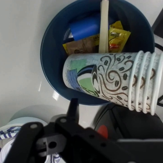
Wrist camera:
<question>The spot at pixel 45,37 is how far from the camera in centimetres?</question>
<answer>The estimated depth of the spot at pixel 45,37 from the camera is 22.6 cm.</answer>
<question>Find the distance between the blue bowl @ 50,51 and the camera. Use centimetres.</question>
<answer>The range from the camera to the blue bowl @ 50,51 is 26.0 cm.</answer>
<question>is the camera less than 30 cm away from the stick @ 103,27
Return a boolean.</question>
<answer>true</answer>
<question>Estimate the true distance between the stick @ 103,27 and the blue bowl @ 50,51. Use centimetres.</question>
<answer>The direct distance between the stick @ 103,27 and the blue bowl @ 50,51 works out to 8.9 cm.</answer>
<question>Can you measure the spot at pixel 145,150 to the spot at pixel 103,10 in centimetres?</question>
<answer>As the crow flies, the spot at pixel 145,150 to the spot at pixel 103,10 is 19.7 cm.</answer>
